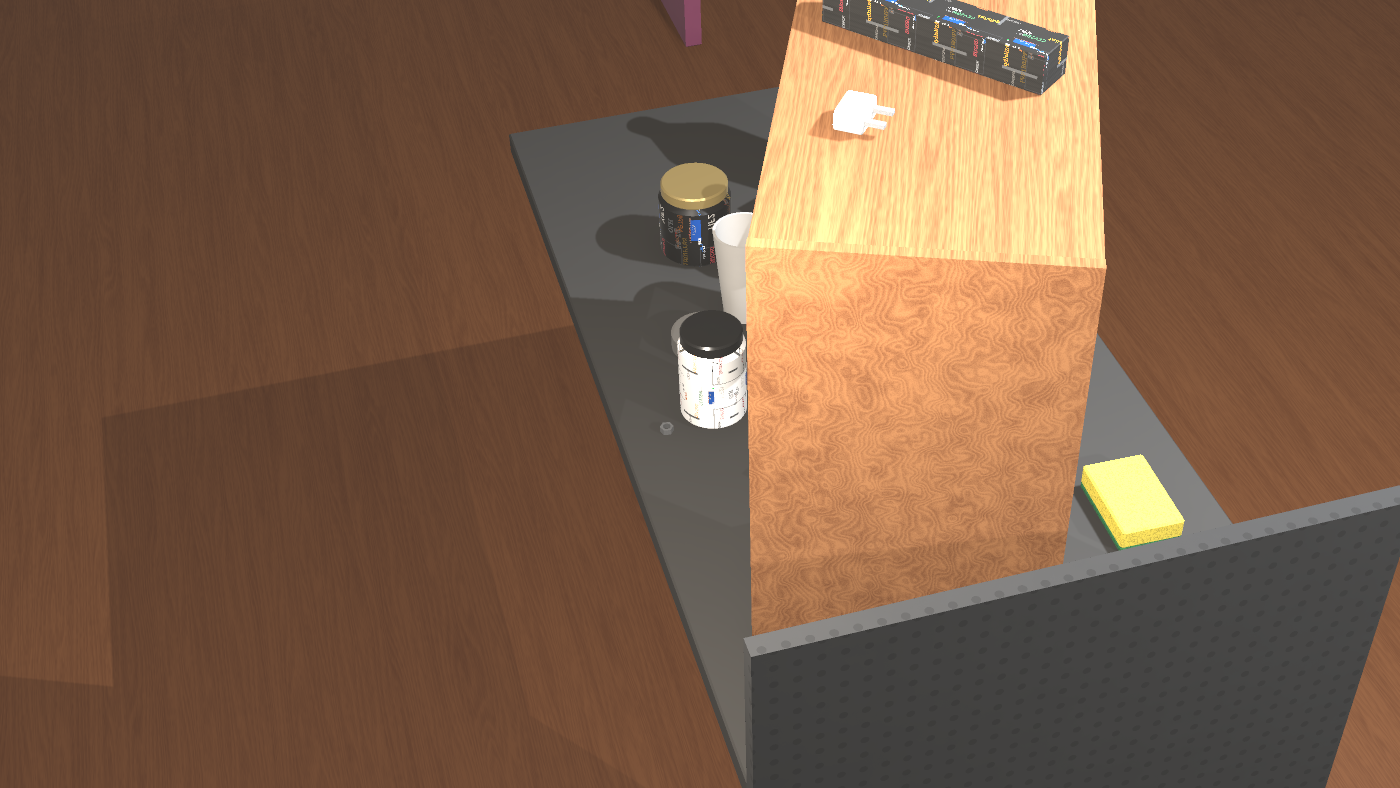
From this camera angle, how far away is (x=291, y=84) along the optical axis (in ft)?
13.753

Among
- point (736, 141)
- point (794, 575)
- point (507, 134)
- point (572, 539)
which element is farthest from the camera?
point (507, 134)

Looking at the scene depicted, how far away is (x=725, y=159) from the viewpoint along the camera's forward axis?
2.319 meters

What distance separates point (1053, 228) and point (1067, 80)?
0.726 feet

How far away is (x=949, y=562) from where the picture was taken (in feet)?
5.271

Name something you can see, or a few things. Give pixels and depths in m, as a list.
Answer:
- sponge (1131, 502): 1.791 m

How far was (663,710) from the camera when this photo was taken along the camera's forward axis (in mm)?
2777

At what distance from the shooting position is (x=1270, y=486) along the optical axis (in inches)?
122.17

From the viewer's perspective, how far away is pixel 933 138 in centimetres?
151.6

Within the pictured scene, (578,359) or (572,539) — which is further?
(578,359)

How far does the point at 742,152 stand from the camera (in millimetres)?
2330

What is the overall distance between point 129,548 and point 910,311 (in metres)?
2.025

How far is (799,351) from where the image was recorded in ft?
4.828

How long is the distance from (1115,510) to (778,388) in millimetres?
461

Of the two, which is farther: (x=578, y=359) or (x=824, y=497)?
(x=578, y=359)

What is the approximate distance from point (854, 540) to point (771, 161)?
1.143 feet

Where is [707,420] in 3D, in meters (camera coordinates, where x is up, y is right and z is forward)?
(-0.028, 0.008, 1.918)

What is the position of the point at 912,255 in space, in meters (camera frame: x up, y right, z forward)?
(0.107, 0.163, 1.394)
